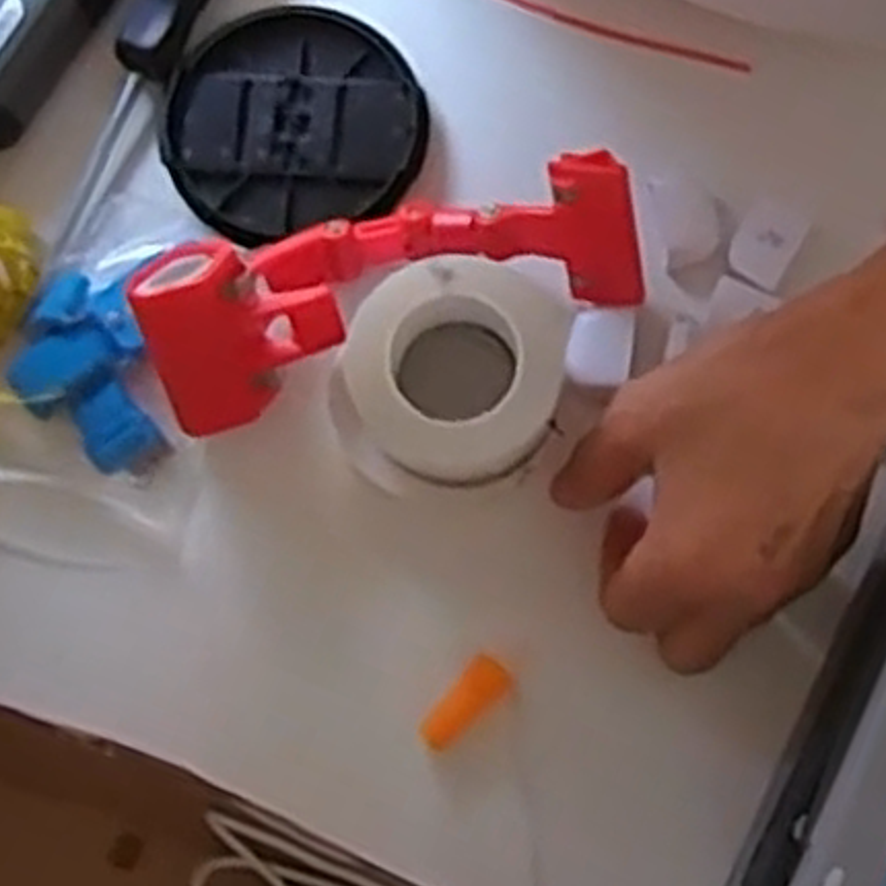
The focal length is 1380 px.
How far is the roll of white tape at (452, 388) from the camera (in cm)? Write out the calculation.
Edges: (334, 373), (564, 373)
Real size across the line of sight ≈ 7.3 cm
Size in the image = 564 − 334 = 230 px
Depth = focal length × real size ÷ size in the image = 1380 × 7.3 ÷ 230 = 43.8 cm
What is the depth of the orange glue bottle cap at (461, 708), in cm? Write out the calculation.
Edges: (424, 744), (505, 663)
Real size across the line of sight ≈ 3.7 cm
Size in the image = √((505 − 424)² + (744 − 663)²) = 115 px
Depth = focal length × real size ÷ size in the image = 1380 × 3.7 ÷ 115 = 44.4 cm
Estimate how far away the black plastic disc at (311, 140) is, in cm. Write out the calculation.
Edges: (161, 130), (430, 128)
Real size across the line of sight ≈ 9.5 cm
Size in the image = √((430 − 161)² + (130 − 128)²) = 269 px
Depth = focal length × real size ÷ size in the image = 1380 × 9.5 ÷ 269 = 48.7 cm
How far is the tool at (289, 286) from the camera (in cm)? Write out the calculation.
Edges: (147, 355), (633, 207)
Real size across the line of sight ≈ 16.5 cm
Size in the image = √((633 − 147)² + (355 − 207)²) = 508 px
Depth = focal length × real size ÷ size in the image = 1380 × 16.5 ÷ 508 = 44.8 cm
